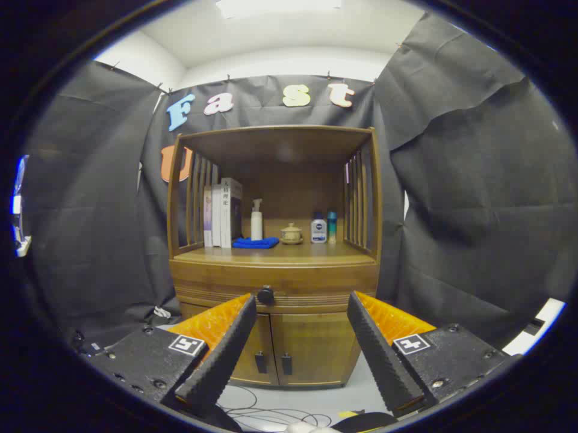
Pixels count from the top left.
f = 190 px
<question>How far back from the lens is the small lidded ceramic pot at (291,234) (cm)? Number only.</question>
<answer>71.1</answer>
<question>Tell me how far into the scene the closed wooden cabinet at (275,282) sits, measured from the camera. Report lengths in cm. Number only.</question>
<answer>42.9</answer>
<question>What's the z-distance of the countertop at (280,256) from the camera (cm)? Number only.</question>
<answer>52.4</answer>
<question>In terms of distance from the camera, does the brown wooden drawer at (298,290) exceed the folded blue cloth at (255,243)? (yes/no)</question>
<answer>No</answer>
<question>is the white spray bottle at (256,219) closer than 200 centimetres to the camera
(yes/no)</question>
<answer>Yes</answer>
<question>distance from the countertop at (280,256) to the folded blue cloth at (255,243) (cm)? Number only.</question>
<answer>15.6</answer>
